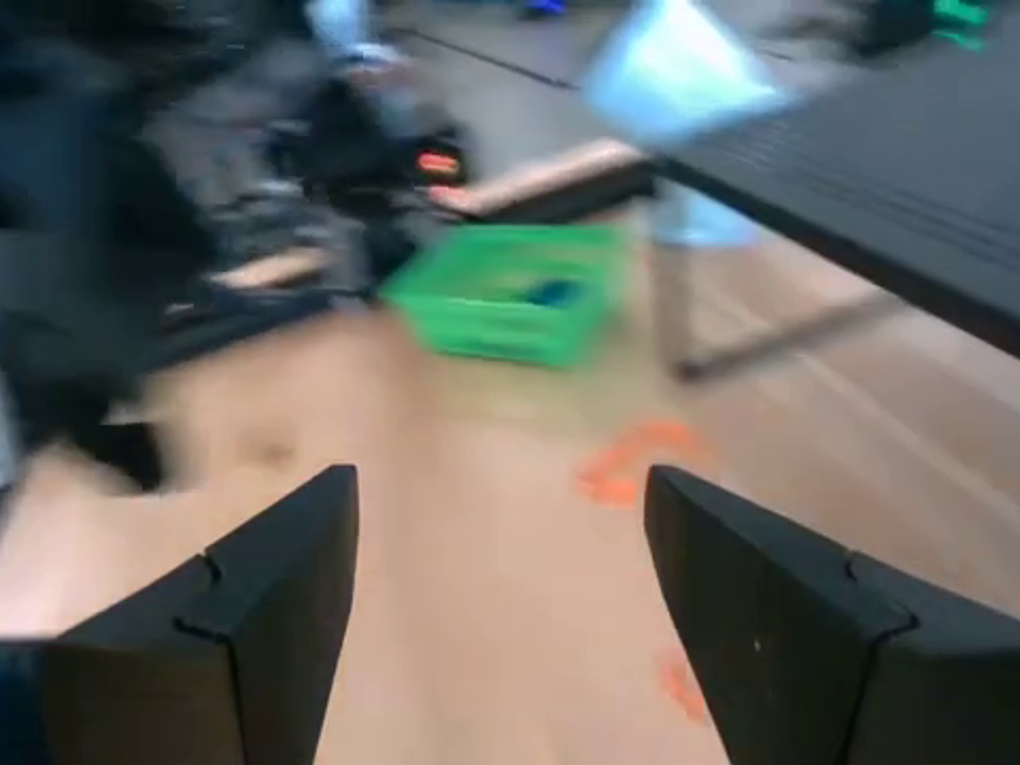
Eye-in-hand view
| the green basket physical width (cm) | 16.9 |
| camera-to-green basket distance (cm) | 57.7 |
